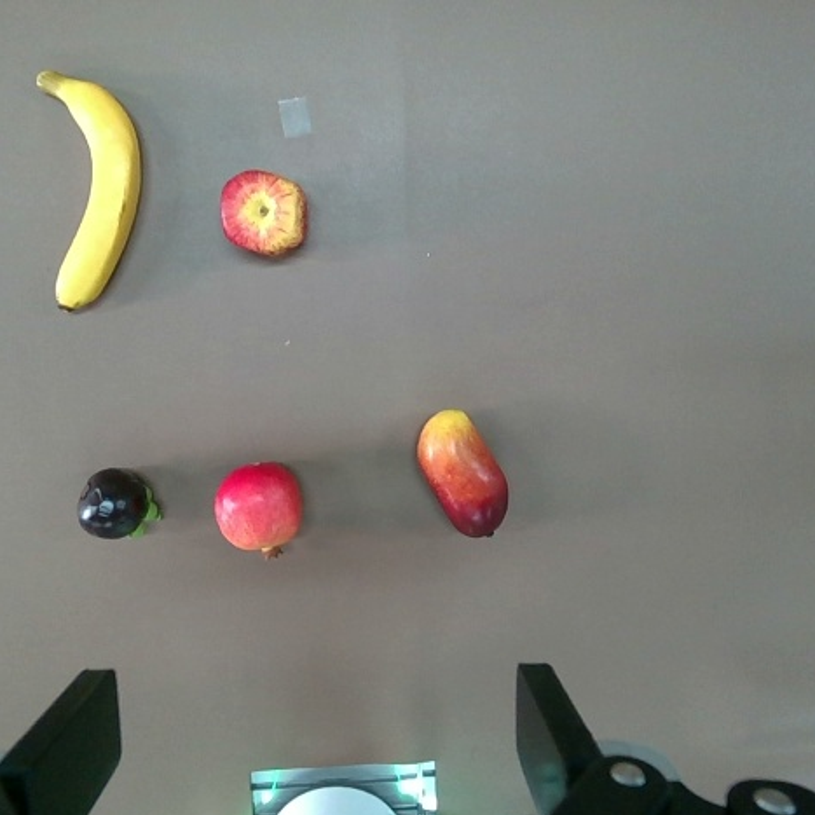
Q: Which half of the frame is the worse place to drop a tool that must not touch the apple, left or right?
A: Left
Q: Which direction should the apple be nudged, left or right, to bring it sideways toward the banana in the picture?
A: Left
